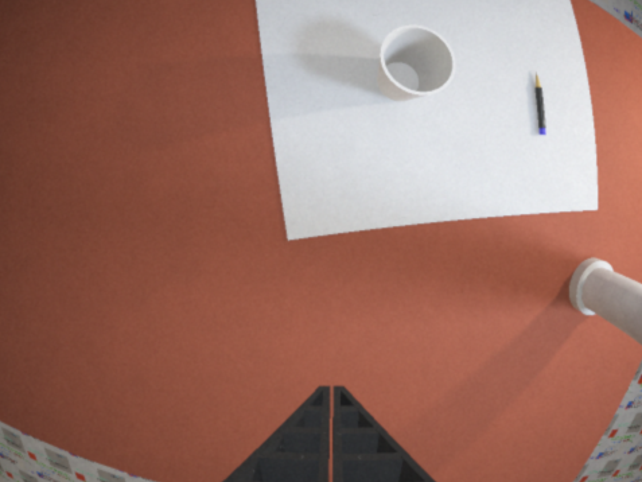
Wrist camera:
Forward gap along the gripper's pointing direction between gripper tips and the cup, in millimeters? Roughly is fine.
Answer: The cup: 356 mm.
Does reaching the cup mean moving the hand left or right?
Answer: The answer is right.
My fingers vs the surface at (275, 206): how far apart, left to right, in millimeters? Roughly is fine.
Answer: 71 mm left to line up with the surface at (275, 206).
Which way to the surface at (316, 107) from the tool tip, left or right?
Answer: Left, judging by the image.
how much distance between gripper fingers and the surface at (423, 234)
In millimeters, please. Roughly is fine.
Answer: About 383 mm.
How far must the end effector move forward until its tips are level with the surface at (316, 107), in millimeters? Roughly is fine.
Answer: That'd be 364 mm.
